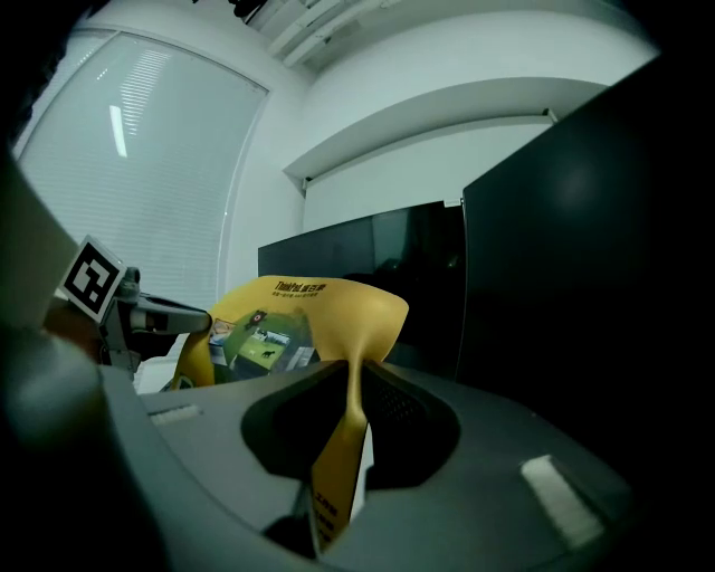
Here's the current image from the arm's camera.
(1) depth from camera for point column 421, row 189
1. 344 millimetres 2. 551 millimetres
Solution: 2
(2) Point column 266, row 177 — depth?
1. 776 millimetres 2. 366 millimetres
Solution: 1
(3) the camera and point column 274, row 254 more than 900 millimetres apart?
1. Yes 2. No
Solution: 2
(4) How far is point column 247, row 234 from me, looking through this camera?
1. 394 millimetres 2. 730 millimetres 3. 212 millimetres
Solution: 2
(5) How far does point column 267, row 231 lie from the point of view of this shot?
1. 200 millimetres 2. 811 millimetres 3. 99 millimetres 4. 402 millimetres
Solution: 2
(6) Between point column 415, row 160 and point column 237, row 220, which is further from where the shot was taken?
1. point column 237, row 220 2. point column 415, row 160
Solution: 1
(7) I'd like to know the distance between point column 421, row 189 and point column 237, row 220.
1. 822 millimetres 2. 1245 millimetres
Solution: 1
